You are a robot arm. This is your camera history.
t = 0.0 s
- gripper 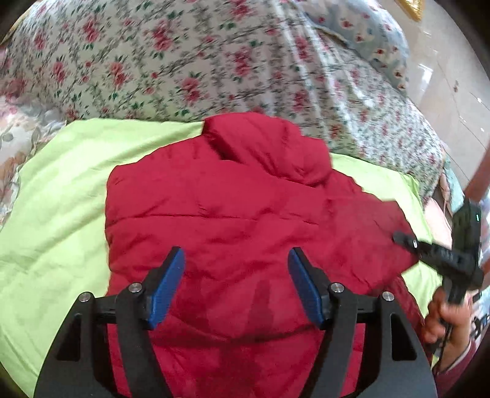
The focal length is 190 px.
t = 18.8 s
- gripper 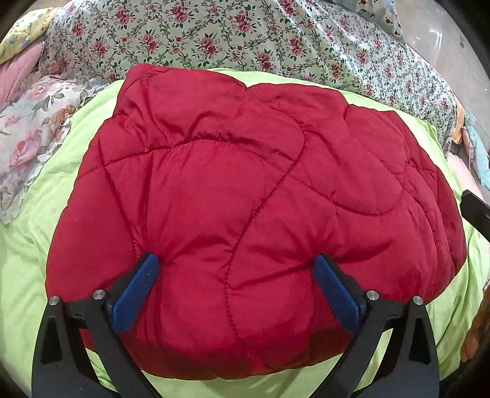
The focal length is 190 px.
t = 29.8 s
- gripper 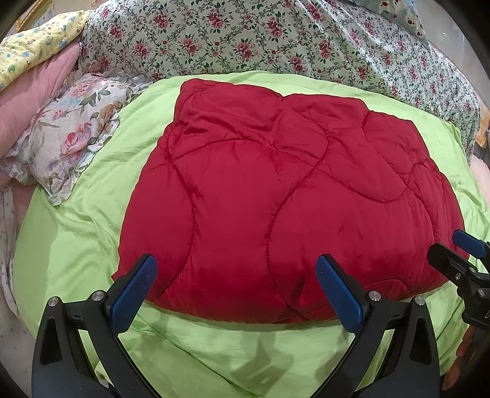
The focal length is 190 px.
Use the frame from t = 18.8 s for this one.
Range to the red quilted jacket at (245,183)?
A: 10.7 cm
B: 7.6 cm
A
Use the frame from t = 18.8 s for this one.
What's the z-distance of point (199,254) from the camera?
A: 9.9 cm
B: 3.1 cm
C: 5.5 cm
A
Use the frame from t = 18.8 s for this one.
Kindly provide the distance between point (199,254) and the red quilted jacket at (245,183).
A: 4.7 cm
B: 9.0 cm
A
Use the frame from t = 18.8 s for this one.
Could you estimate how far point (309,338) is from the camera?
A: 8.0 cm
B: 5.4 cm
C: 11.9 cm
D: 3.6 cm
A
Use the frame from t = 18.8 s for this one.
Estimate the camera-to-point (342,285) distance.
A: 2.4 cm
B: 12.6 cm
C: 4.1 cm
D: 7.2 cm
D
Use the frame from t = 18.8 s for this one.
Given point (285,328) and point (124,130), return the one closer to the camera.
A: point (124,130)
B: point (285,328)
B
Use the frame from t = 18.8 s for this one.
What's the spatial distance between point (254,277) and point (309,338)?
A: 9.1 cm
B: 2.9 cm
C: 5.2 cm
C
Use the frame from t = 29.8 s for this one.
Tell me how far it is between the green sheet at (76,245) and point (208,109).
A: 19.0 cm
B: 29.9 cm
B
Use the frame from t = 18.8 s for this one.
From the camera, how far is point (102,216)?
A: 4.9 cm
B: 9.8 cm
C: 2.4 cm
B
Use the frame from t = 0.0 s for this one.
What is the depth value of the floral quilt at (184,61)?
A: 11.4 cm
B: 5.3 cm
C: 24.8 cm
C
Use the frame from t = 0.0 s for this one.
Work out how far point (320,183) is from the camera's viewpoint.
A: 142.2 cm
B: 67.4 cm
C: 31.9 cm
C
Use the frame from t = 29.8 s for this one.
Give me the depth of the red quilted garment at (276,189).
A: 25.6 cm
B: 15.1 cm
B
